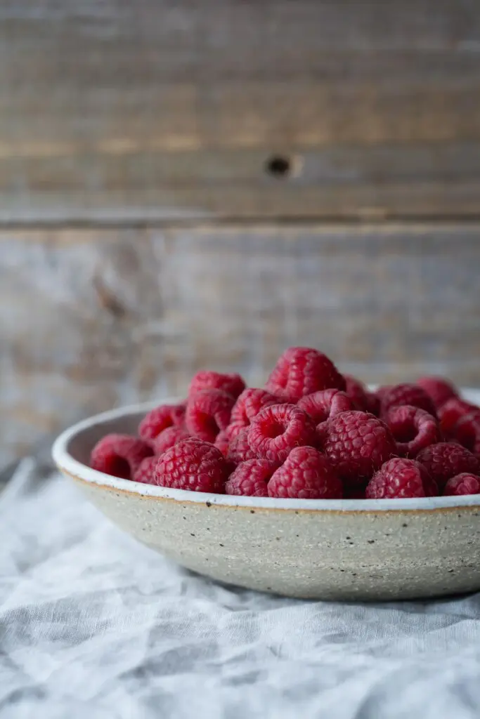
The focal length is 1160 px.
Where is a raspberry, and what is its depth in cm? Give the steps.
Position in the image: (303, 373)
Edges: (268, 378), (337, 370)
Size in the image = √((337 - 268)² + (378 - 370)²) = 69 px
Real size ≈ 2.1 cm
Distance = focal length · real size / size in the image = 1160 · 2.1 / 69 = 35.3 cm
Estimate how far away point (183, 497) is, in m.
0.308
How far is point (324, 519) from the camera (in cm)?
29.8
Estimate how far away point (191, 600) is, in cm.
33.5
